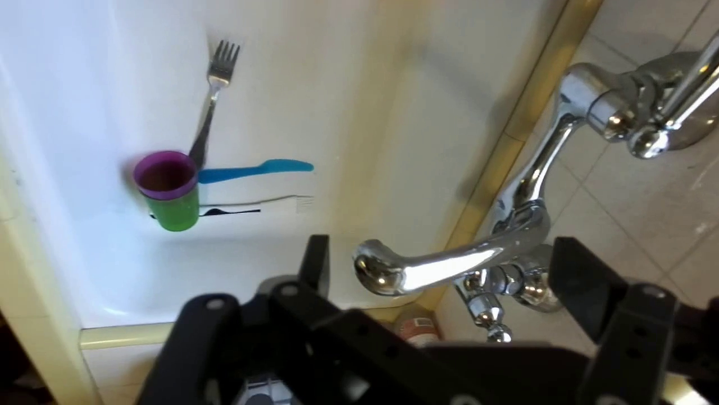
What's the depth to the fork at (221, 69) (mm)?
517 mm, roughly.
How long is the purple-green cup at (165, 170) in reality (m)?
I'd put the purple-green cup at (165, 170) at 0.116 m.
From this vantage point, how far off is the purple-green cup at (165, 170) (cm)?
57.1 cm, roughly.
